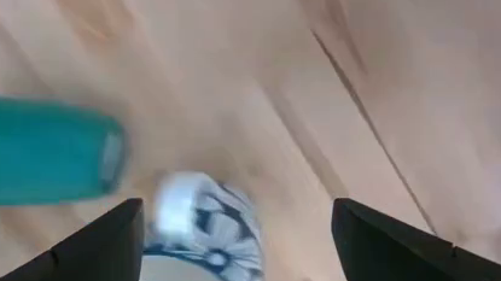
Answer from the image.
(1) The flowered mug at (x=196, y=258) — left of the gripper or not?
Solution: Yes.
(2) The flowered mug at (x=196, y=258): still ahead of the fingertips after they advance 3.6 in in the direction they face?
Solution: No.
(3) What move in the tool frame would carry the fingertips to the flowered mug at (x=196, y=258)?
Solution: Left by 0.7 in, down by 2.3 in, forward by 2.3 in.
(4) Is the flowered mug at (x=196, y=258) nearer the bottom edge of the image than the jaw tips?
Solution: Yes.
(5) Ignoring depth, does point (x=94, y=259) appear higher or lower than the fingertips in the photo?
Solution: Lower.
